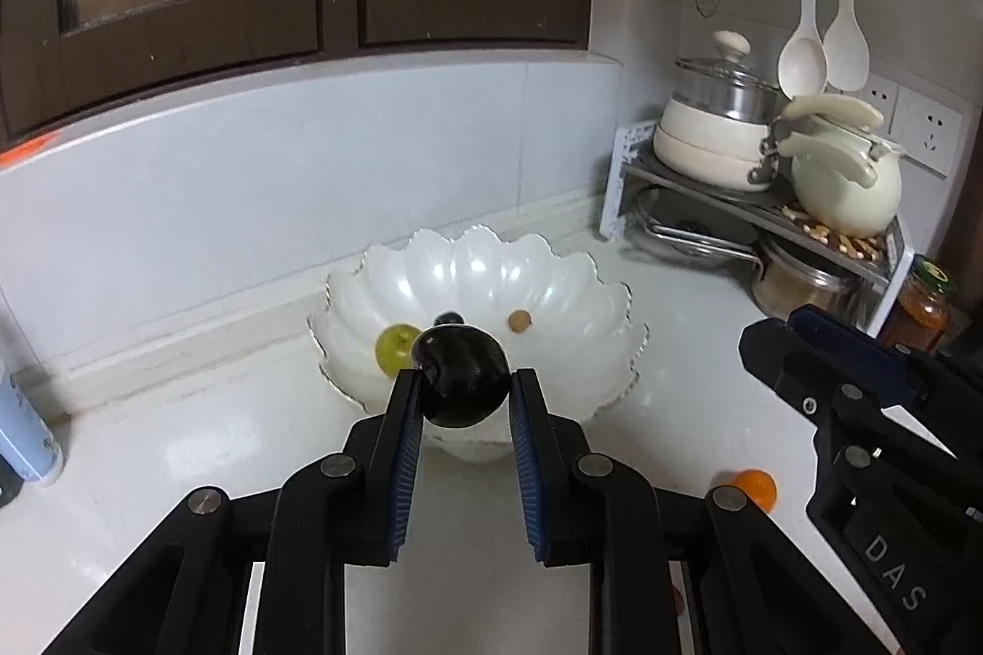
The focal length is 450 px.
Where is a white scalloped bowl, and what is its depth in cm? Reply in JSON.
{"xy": [581, 343], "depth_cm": 41.1}
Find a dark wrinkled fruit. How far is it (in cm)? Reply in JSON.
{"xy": [464, 369], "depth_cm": 11.6}
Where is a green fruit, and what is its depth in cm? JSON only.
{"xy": [395, 343], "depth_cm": 36.5}
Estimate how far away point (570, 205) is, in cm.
62.0
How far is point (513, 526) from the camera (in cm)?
27.6
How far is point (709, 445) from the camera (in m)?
0.327
